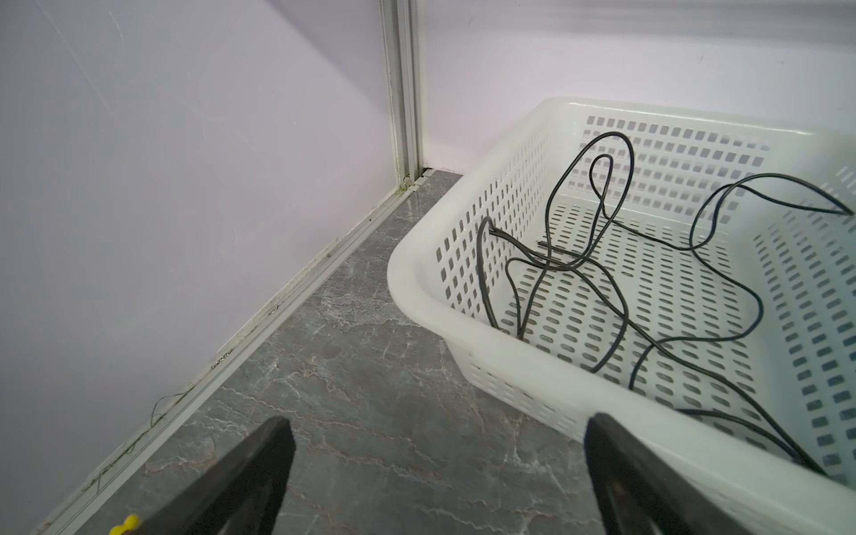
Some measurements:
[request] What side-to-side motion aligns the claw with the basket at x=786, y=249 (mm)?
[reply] Right by 296 mm
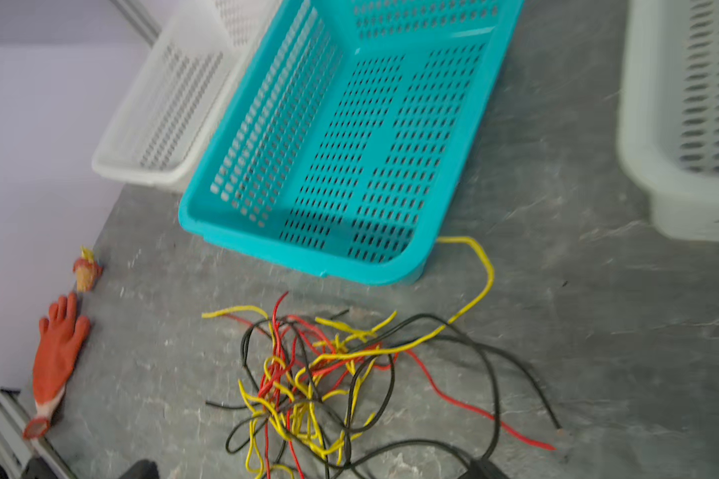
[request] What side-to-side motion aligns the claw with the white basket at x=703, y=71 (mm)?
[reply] Right by 293 mm
